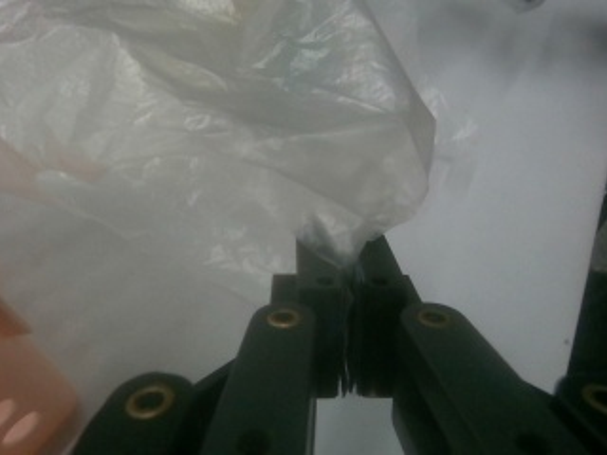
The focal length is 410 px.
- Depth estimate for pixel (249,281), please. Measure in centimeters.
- It's 15.8cm away.
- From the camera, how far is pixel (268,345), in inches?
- Roughly 2.6in from the viewpoint.
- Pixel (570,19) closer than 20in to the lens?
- Yes
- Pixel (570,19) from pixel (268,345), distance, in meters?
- Straight line: 0.398m.
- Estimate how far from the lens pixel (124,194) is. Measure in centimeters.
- Looks like 16.9cm.
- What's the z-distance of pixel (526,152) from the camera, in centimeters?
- It's about 23.5cm away.
